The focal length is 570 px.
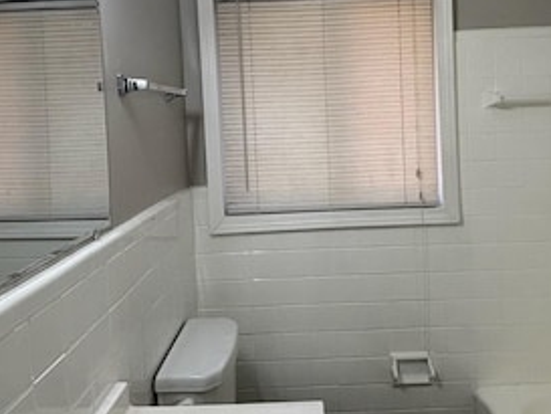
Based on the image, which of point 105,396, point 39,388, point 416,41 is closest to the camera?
point 39,388

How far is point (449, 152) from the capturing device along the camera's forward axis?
220 centimetres

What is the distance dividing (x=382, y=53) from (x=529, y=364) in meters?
1.38

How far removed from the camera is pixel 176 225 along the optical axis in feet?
6.71

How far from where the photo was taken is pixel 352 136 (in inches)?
88.7

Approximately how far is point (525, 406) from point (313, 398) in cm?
81

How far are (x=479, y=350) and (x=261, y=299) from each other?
2.95 feet

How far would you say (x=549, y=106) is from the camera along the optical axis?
216 centimetres

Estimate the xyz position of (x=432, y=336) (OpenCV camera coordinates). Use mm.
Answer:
(639, 504, 2321)

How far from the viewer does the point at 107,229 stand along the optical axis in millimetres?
1367

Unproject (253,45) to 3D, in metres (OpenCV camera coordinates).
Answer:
(-0.08, -0.65, 2.21)

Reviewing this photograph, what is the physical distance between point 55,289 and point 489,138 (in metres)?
1.74

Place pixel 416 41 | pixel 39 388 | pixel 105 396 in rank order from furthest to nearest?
1. pixel 416 41
2. pixel 105 396
3. pixel 39 388

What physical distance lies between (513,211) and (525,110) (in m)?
0.41

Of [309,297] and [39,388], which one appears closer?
[39,388]

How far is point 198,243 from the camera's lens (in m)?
2.31

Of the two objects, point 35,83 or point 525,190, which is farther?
point 525,190

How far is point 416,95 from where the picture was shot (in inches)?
87.2

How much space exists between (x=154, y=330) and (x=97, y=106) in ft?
2.40

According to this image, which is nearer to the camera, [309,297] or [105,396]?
[105,396]

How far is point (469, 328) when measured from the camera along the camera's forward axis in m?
2.31

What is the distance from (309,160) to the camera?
2276 mm

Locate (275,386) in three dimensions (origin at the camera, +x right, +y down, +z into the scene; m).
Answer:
(0.01, 0.71, 2.38)
